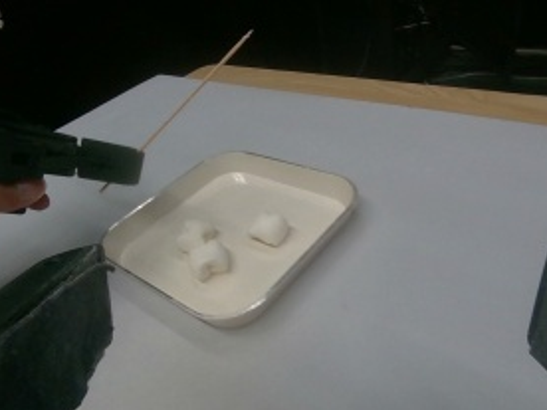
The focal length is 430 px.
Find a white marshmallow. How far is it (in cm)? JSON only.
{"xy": [270, 228], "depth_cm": 29.4}
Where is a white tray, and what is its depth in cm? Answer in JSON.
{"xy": [242, 183], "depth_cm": 36.8}
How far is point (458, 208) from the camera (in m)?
0.295
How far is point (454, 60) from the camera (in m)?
1.836
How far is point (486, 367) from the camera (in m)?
0.206
